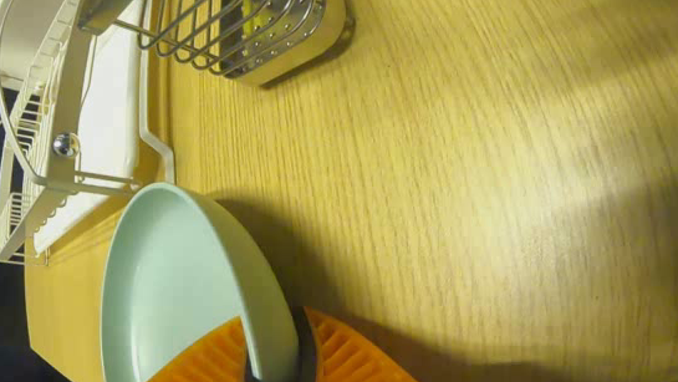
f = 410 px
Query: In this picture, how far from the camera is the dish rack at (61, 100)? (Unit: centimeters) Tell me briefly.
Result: Looks like 19.1 centimetres.
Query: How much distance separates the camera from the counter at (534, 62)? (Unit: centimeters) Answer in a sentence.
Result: The camera is 10.8 centimetres from the counter at (534, 62).
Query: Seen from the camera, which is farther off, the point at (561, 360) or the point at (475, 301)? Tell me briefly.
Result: Probably the point at (475, 301).
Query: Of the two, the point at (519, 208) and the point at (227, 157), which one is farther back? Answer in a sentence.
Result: The point at (227, 157) is further.
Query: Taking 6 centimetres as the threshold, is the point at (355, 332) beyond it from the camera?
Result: Yes
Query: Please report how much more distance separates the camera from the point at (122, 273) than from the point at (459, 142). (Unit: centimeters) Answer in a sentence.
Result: I'd say 9.0 centimetres.
